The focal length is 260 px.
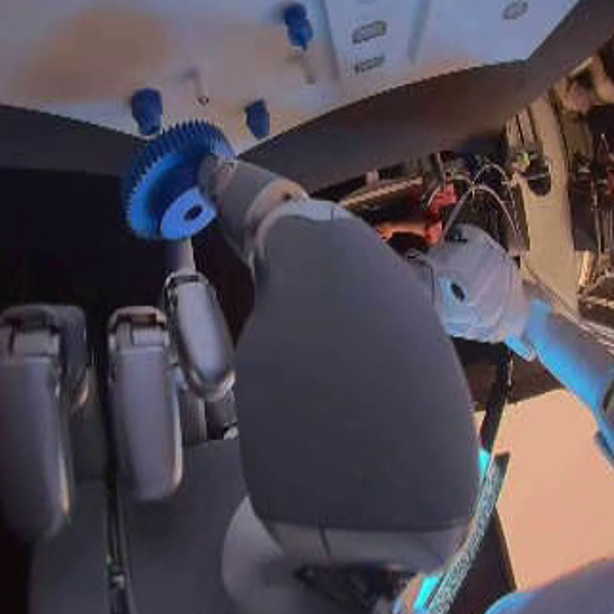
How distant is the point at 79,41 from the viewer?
0.063m

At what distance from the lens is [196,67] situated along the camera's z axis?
0.412 ft

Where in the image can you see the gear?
(175, 180)

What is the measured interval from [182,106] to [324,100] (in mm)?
138

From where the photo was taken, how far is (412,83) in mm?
225

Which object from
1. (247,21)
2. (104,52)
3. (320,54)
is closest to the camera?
(104,52)

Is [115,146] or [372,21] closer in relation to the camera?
[372,21]

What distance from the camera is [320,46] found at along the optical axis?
0.480 ft

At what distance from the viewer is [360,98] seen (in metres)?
0.237

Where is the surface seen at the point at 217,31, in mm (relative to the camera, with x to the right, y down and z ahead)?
(-43, -124, 105)

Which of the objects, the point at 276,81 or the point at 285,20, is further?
the point at 276,81

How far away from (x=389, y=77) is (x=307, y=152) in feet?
0.606

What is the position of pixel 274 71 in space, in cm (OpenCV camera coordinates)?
(-1.8, -14.0, 16.0)

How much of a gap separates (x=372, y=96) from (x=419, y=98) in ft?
0.250

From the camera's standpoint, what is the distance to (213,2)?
0.086m

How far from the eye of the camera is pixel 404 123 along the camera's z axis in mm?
339

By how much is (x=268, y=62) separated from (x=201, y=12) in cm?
6.7

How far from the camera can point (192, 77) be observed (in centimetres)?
13.2
